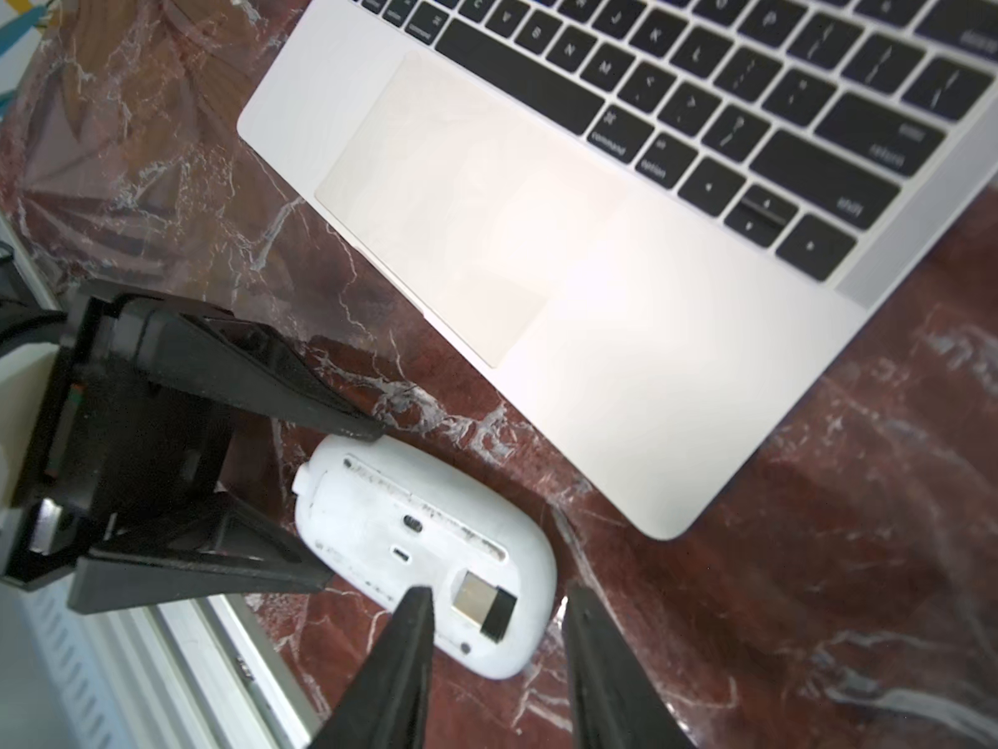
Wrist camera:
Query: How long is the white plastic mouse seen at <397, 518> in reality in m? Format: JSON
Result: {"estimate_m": 0.107}
